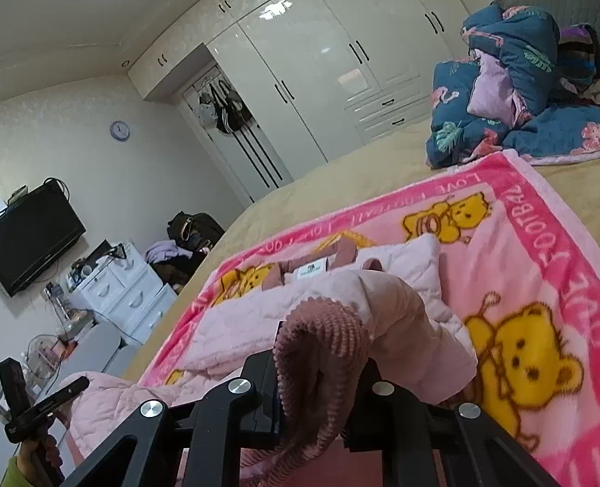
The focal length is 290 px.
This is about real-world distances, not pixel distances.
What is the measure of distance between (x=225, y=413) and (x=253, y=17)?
10.059 feet

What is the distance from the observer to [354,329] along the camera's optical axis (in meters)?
0.065

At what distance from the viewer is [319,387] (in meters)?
0.070

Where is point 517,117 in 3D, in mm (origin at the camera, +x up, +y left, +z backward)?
(413, -676, -648)

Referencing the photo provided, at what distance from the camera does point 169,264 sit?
6.327 ft

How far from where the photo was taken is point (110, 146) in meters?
2.177

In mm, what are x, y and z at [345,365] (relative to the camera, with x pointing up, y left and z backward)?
(-29, -10, -62)

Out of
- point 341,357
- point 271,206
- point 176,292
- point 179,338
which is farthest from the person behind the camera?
point 176,292

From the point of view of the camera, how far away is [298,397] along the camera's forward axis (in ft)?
0.233

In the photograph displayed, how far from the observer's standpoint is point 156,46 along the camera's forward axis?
7.753ft

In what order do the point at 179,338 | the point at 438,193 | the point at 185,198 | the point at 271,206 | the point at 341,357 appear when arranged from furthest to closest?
the point at 185,198, the point at 271,206, the point at 179,338, the point at 438,193, the point at 341,357

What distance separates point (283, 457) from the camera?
0.073 metres

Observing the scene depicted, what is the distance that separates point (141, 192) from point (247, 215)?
1395 millimetres

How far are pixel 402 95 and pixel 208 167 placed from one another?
2453 millimetres

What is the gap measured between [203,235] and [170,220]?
0.498 meters

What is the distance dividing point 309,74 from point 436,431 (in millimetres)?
2824

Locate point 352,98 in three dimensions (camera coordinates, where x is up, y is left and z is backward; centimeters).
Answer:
(136.1, -47.1, -240.0)

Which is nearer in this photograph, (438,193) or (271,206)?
(438,193)

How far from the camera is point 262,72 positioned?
7.907 ft

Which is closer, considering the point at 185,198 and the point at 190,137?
the point at 185,198

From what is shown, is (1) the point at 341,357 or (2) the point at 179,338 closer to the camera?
(1) the point at 341,357

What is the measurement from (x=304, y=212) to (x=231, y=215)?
2.557 m

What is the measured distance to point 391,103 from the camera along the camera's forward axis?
92.43 inches
